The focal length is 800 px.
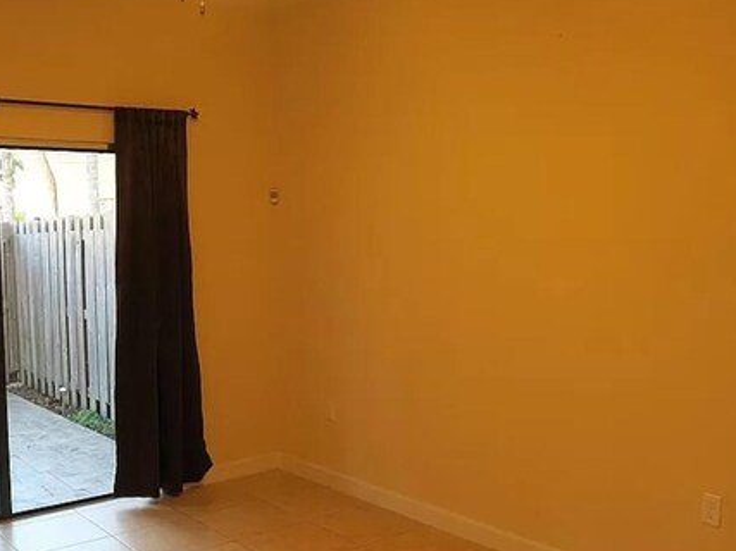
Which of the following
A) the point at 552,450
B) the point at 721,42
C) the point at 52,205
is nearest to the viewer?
the point at 721,42

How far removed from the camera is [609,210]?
10.5 feet

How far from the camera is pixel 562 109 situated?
3335mm

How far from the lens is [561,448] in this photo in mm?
3407

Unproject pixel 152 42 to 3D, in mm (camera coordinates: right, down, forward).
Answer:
(-1163, -1259, 4282)

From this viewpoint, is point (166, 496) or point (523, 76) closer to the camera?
point (523, 76)

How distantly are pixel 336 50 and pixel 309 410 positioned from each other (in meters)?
2.03

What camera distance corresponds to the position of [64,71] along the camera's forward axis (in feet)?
13.0

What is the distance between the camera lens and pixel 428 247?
3910 mm

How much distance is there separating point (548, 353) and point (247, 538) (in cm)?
164

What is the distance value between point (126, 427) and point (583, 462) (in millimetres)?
2291

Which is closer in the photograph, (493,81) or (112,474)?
(493,81)

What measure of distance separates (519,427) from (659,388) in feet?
2.27

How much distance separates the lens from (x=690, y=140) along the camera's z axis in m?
2.94

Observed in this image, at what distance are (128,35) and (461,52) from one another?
1.77m

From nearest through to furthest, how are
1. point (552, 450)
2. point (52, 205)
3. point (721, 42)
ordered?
1. point (721, 42)
2. point (552, 450)
3. point (52, 205)

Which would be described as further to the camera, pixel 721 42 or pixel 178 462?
pixel 178 462

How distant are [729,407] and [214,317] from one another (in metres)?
2.74

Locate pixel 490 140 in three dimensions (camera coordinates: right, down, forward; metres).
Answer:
(0.54, -0.60, 3.61)

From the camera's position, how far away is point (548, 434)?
3446mm

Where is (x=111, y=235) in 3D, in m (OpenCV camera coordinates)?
(-1.38, -0.22, 4.22)

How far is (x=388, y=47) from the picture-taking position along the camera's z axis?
4.06m

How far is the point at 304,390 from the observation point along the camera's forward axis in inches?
184
